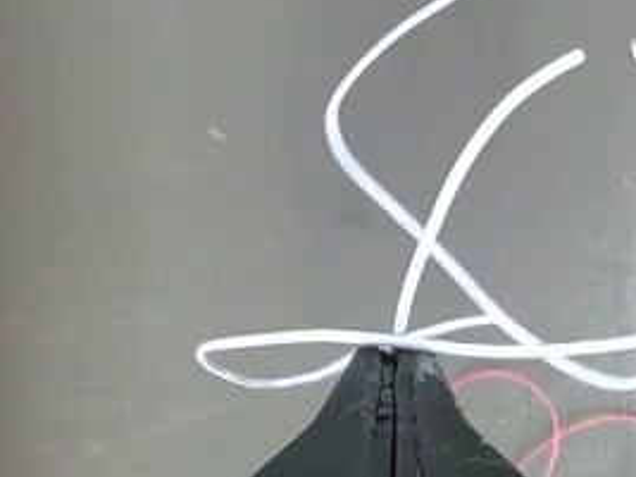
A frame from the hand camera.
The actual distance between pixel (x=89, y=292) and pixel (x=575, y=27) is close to 0.222 meters.
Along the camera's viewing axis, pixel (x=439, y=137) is 0.369 meters out.
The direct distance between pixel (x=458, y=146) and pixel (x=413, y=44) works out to 0.044 meters.
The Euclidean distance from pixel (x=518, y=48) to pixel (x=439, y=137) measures 0.047 meters.
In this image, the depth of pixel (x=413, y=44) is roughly 0.368 meters.
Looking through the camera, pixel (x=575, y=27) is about 0.362 meters away.
